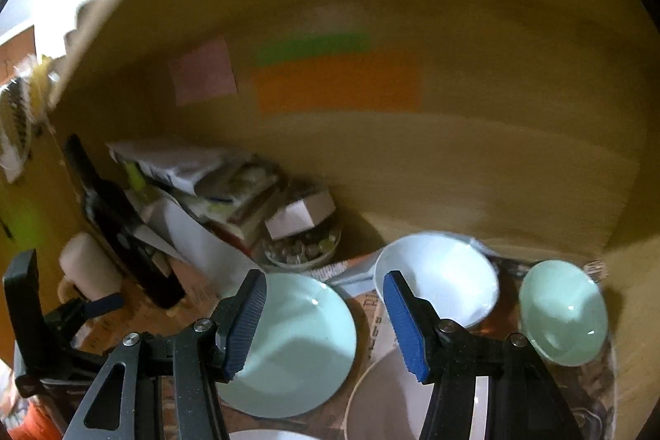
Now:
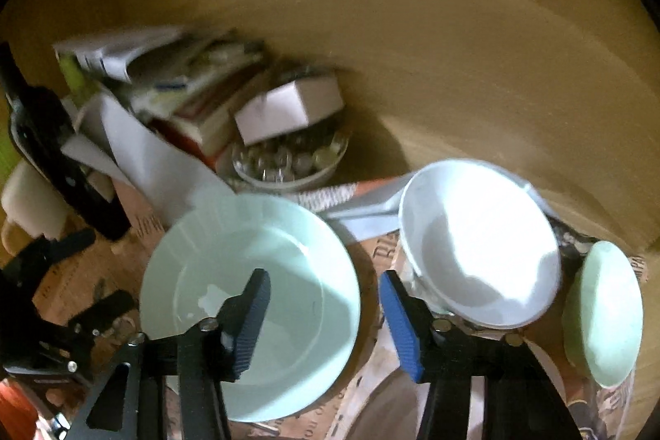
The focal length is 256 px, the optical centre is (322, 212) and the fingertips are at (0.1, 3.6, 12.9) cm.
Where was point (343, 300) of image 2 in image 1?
[344, 333]
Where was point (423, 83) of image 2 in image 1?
[385, 187]
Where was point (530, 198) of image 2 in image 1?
[473, 248]
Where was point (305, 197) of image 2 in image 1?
[315, 272]
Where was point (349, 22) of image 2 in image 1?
[334, 152]
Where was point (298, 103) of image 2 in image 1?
[306, 213]
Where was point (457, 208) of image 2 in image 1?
[419, 266]
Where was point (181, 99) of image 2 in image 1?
[230, 210]
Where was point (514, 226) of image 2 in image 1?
[463, 270]
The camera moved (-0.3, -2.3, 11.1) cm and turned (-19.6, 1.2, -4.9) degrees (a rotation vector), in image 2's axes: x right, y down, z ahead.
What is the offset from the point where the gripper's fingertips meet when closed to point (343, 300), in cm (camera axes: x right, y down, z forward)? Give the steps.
Match in image 1: (344, 333)
Lens distortion: too large to triangulate
Depth ≈ 16.7 cm
Right of the camera ≈ 1.4 cm
Down from the camera ≈ 6.0 cm
From the fingertips = (right, down, depth) - fingertips = (1.4, 6.0, 16.7) - (0.1, 3.6, 12.9) = (1.3, 2.4, 3.8) cm
Between the fingers? no
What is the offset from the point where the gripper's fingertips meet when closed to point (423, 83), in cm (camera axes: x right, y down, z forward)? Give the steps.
Match in image 1: (385, 187)
Lens distortion: too large to triangulate
Depth ≈ 18.3 cm
Right of the camera ≈ 8.5 cm
Down from the camera ≈ -10.9 cm
From the fingertips = (right, down, depth) - fingertips = (8.5, -10.9, 18.3) - (0.1, 3.6, 12.9) = (8.4, -14.5, 5.4) cm
Between the fingers? no
